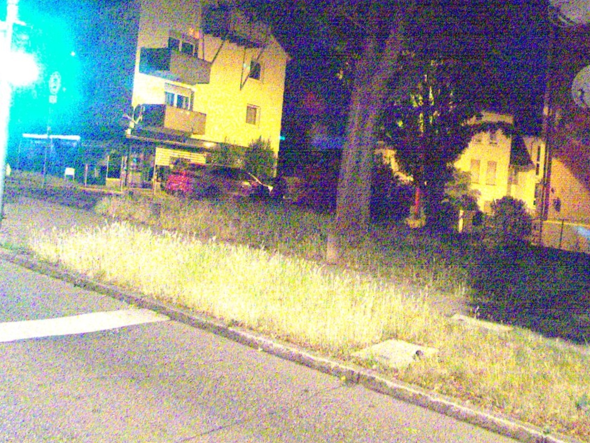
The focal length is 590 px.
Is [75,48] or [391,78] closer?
[391,78]

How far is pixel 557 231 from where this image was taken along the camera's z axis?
2034 cm

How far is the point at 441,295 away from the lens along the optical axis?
8.06 meters

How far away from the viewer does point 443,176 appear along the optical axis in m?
21.5

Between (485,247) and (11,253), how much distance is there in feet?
34.7

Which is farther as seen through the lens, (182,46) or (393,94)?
(182,46)

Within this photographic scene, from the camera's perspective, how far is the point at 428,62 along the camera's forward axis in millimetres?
12634

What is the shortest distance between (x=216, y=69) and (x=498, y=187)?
67.9ft

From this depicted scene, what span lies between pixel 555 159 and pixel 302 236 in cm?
1342

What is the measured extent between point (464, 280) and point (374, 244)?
2.69 metres

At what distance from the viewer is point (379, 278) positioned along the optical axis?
8.87m

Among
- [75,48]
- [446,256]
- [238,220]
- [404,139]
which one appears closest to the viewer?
[446,256]

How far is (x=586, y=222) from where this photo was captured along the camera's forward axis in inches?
747

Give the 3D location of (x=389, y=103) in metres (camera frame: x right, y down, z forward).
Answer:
(1.96, -2.35, 12.00)

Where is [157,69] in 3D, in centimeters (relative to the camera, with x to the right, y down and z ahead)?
(-673, -736, 3077)

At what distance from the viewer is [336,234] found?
10101 mm

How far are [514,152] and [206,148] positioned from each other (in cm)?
2215

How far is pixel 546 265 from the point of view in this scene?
11.8 metres

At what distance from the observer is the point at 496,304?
25.6ft

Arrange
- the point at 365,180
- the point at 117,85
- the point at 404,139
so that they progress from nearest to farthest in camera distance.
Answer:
1. the point at 365,180
2. the point at 404,139
3. the point at 117,85

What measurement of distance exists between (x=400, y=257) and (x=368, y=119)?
2.98 meters

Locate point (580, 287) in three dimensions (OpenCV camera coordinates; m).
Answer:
(5.02, 1.14, 9.83)

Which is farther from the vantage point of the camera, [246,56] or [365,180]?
[246,56]
